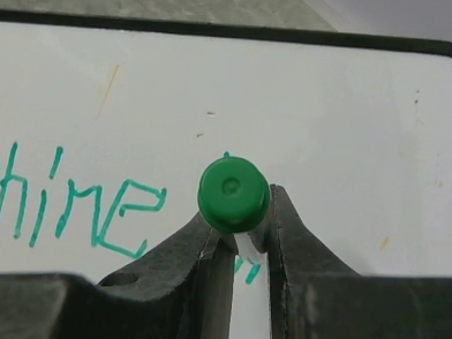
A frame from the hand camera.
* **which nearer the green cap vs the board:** green cap
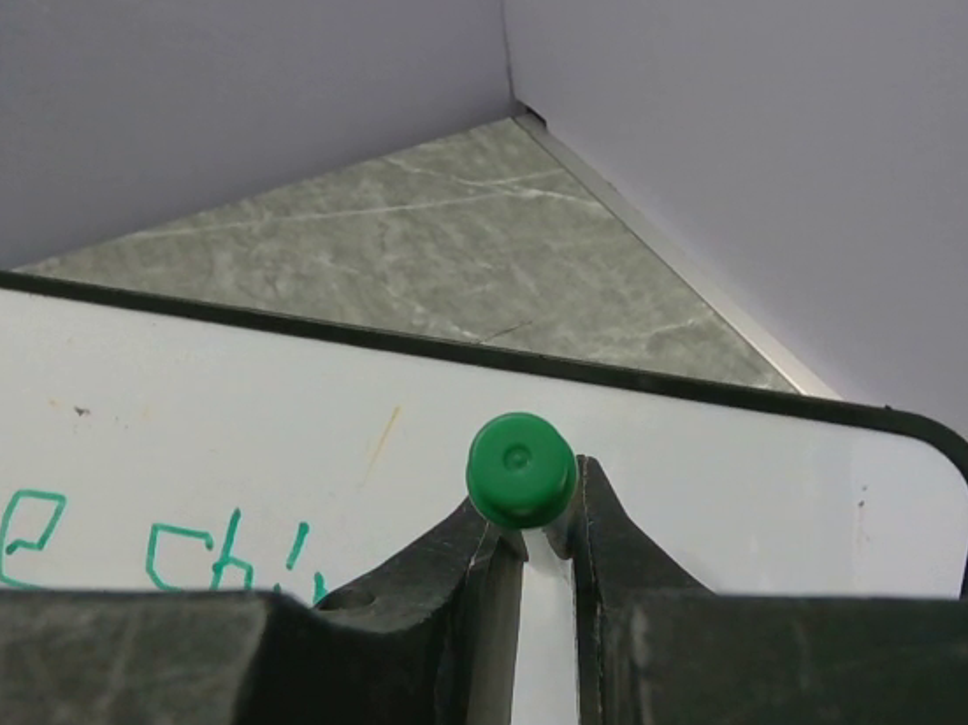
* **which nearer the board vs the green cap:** green cap
